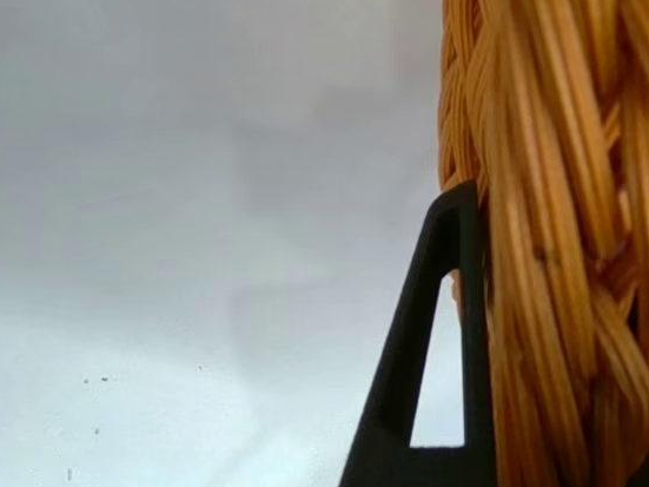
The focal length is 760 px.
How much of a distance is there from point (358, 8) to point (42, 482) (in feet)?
0.544

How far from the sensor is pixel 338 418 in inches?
11.10

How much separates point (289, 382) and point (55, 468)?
0.238 ft

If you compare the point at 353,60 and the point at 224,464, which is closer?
the point at 353,60

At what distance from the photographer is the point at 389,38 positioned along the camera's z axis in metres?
0.214

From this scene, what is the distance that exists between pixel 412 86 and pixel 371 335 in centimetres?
9.0

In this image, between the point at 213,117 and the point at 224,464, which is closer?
the point at 213,117

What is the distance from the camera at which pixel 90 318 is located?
0.728 ft

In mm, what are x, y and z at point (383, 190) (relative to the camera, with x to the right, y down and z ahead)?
(19, -17, 239)

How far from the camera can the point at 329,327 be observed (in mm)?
258

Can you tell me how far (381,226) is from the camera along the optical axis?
24.6cm

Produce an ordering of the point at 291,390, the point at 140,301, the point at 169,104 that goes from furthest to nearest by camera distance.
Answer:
the point at 291,390 > the point at 140,301 > the point at 169,104

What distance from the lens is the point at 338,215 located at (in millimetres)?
237

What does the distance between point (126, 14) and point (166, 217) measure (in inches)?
2.15

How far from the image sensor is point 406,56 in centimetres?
22.0

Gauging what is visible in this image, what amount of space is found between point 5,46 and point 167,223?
2.31 inches

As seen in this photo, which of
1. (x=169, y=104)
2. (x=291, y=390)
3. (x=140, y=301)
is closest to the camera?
(x=169, y=104)

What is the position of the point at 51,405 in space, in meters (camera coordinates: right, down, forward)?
(-0.075, 0.045, 0.230)

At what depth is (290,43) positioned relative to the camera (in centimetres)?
20.4

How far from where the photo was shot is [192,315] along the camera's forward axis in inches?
9.23

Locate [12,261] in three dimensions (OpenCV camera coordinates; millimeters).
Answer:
(-75, 4, 205)

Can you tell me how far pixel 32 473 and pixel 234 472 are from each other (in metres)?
0.065
